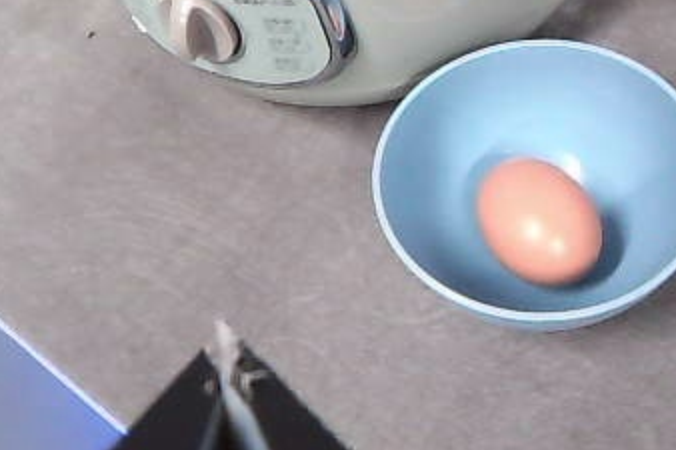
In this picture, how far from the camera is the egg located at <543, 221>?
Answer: 347 mm from the camera.
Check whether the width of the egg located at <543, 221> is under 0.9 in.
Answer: No
